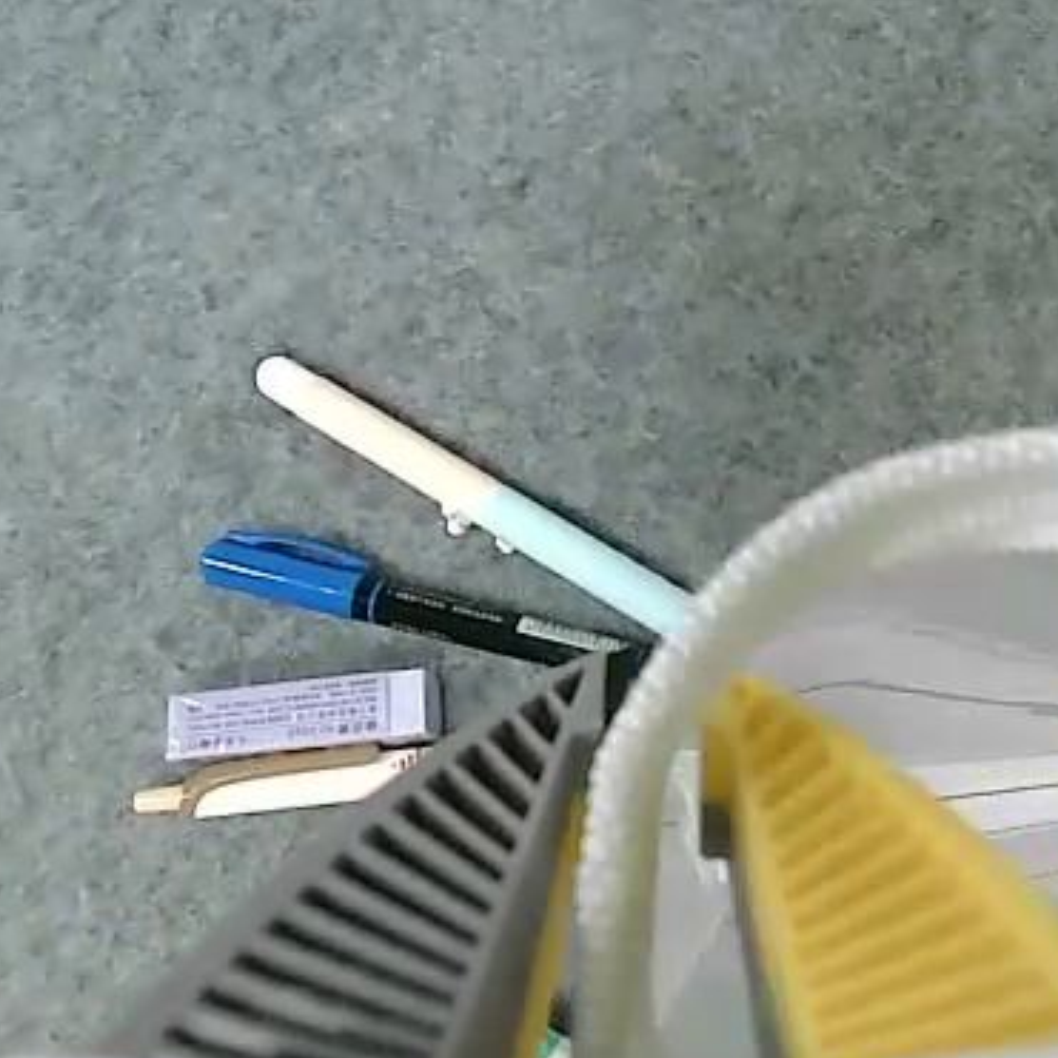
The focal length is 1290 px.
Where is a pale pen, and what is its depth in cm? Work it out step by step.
Position in the image: (460, 500)
Opposite edges: (447, 531), (482, 472)
Size in the image = sqrt((482 - 447)^2 + (531 - 472)^2) = 69 px
Actual size: about 1.6 cm
Distance from the camera = focal length * actual size / size in the image = 1290 * 1.6 / 69 = 29.9 cm
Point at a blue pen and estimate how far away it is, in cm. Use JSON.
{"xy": [392, 591], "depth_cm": 29.9}
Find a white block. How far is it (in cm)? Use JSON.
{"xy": [306, 714], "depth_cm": 28.6}
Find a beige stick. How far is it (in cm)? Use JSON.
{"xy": [278, 791], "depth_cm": 28.9}
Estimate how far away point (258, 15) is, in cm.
34.9
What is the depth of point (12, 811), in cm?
30.1
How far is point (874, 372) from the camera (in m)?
0.310
